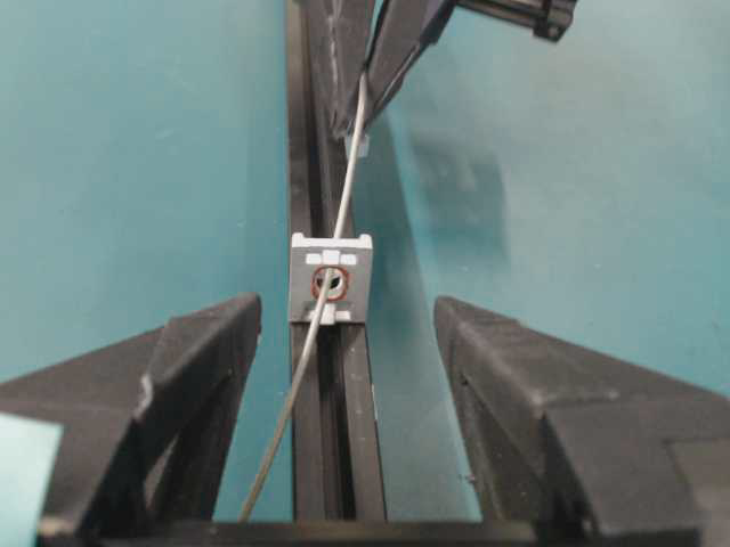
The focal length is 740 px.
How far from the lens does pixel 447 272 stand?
0.854 feet

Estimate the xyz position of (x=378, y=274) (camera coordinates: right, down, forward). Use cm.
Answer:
(0.6, -0.3, 25.7)

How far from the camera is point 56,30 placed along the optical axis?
0.35 m

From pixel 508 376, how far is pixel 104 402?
0.05 metres

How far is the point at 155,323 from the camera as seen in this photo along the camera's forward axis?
0.23 m

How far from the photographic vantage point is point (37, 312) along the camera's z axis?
0.23m

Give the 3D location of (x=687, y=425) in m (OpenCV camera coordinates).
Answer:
(0.033, 0.014, 0.075)

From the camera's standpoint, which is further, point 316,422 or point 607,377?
point 316,422

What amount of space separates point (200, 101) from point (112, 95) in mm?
37

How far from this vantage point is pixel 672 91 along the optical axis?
0.36 meters

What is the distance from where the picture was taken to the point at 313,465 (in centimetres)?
16.1

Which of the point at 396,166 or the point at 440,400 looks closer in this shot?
the point at 440,400

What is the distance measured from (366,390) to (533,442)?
0.308ft

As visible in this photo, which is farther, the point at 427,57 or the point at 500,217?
the point at 427,57

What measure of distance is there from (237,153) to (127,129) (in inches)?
1.86

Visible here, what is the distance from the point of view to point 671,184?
309 mm

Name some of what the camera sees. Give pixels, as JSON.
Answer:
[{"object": "wire", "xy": [313, 332]}]

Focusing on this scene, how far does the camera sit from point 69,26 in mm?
355
